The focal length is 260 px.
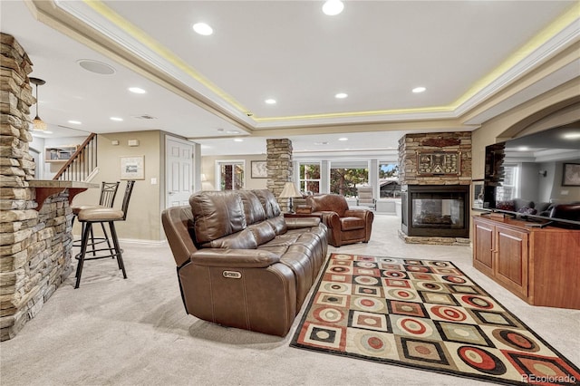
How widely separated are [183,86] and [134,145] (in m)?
2.67

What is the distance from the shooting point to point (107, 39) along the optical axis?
2.09 meters

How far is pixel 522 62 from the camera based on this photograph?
2.56 m

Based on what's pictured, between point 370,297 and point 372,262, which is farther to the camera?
point 372,262

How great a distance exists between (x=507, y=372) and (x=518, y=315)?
93 cm

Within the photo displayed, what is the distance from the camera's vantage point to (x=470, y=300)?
2.41 metres

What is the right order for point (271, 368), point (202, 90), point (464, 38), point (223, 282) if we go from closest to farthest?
point (271, 368) → point (223, 282) → point (464, 38) → point (202, 90)

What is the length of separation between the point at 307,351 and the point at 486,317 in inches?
61.1

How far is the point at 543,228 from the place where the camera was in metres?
2.32

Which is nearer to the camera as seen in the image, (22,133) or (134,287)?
(22,133)

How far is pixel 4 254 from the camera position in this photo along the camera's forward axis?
183 cm

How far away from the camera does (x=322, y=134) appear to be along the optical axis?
16.8 feet

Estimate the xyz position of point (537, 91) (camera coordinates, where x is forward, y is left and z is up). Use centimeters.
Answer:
(284, -274, 113)

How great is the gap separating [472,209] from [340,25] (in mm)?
4231

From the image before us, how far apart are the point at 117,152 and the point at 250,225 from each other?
13.1 ft

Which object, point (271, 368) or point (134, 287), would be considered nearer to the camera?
point (271, 368)

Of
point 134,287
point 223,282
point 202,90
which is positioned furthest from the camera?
point 202,90

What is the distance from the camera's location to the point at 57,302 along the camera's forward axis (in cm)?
239

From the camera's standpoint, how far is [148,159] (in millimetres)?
4969

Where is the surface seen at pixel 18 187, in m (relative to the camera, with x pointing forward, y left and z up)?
(1.95, 2.06, 0.04)

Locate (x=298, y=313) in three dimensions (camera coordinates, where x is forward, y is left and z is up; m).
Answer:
(2.15, -0.07, -1.01)

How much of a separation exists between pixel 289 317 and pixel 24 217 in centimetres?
216

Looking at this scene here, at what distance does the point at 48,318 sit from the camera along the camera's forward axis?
2.11 metres
